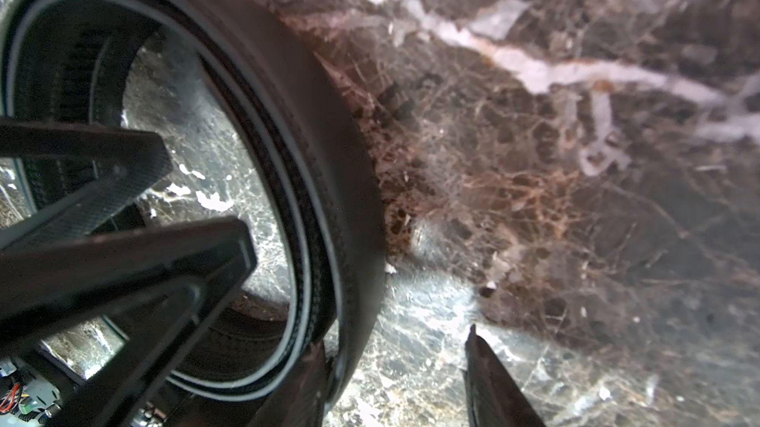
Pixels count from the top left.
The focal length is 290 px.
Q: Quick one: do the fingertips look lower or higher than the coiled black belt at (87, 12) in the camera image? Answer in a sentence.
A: In the camera image, the fingertips appear lower than the coiled black belt at (87, 12).
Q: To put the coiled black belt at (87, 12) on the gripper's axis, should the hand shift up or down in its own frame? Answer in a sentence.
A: In the end effector's frame, pointing straight at the coiled black belt at (87, 12) requires the gripper to move up.
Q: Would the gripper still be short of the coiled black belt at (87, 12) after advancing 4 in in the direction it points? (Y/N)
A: N.
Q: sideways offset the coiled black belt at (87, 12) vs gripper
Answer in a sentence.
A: The arm's lateral step to align the jaws with the coiled black belt at (87, 12) is 3.9 in to the left.
